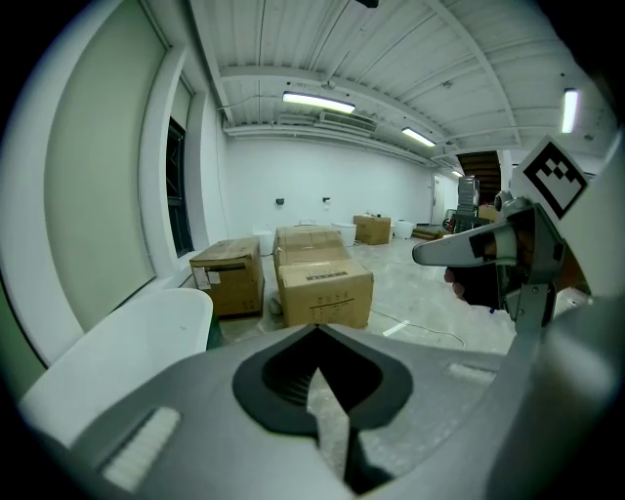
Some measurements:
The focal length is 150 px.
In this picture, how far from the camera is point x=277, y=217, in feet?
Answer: 10.6
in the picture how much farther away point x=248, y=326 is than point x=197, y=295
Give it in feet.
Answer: 1.7
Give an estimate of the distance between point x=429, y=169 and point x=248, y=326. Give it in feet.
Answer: 22.8
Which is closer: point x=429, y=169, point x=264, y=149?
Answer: point x=264, y=149
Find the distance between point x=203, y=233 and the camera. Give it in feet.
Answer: 5.3
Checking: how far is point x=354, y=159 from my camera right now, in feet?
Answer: 11.1
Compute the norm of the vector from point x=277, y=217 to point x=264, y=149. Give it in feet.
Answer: 5.1
